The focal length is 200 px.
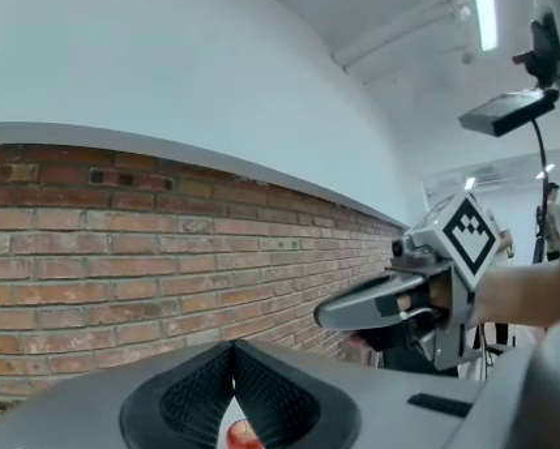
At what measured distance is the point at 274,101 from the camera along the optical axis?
0.721 meters

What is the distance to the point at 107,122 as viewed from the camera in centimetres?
28.8

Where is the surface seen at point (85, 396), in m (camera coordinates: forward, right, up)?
(0.031, -0.066, -0.060)

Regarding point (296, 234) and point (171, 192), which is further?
point (296, 234)

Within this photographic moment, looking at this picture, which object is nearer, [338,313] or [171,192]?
[338,313]

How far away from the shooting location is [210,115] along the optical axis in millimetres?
485

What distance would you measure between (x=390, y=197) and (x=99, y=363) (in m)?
2.271

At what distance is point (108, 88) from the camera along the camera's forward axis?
0.292m

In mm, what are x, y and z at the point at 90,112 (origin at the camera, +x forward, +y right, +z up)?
(262, -360, 247)

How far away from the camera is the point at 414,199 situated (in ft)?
9.302

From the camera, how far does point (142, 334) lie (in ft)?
1.230

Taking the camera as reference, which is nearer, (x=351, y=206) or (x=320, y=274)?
(x=320, y=274)

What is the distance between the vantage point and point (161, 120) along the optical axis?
37.9cm

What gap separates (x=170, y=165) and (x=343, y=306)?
1.873ft

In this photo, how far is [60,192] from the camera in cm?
28.9

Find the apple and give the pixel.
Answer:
(243,441)

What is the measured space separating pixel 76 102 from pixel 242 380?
1.753 ft

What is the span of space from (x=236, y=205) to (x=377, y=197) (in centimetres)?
121.4
